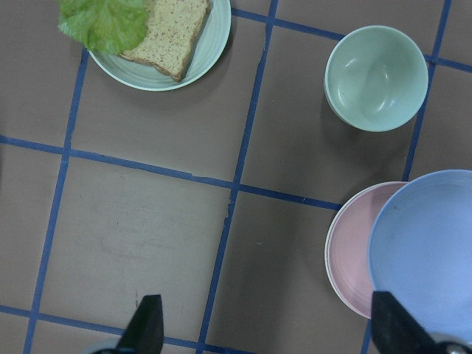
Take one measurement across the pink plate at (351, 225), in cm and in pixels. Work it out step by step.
Real size: about 16.3 cm
Opposite edges: (342, 299), (373, 186)
Size in pixels = sqrt((373 - 342)^2 + (299 - 186)^2) = 117 px
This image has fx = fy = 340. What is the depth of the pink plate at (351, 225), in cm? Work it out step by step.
Depth = focal length * real size / size in pixels = 340 * 16.3 / 117 = 47.4 cm
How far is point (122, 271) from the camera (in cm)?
48.5
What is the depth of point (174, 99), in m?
0.479
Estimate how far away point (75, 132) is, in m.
0.475
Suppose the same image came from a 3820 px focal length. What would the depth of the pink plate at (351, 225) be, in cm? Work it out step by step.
Depth = focal length * real size / size in pixels = 3820 * 16.3 / 117 = 532.2 cm
